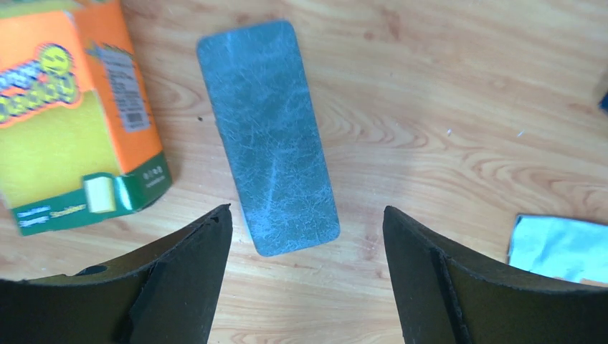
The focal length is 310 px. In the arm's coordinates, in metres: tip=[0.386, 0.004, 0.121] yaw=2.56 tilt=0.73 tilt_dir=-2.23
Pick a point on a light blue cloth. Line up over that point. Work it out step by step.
Light blue cloth: pixel (558, 249)
Going straight down, the gripper lands at: (299, 182)
Error right in the picture ≈ 0.240 m
Error up in the picture ≈ -0.068 m
Picture right, in the arm's axes = (cos(yaw), sin(yaw)) = (cos(2.56), sin(2.56)) = (-0.836, 0.549)
Picture up, in the arm's axes = (-sin(yaw), cos(yaw)) = (-0.549, -0.836)
Move = error right × picture right + error up × picture up = 0.240 × (-0.836, 0.549) + (-0.068) × (-0.549, -0.836) = (-0.163, 0.189) m
Goal = tip + move = (0.386, 0.004) + (-0.163, 0.189) = (0.223, 0.193) m
Length of the move = √((-0.163)² + 0.189²) = 0.250 m
Lined up before moving (within 0.02 m)? 0.250 ≥ 0.02, so no
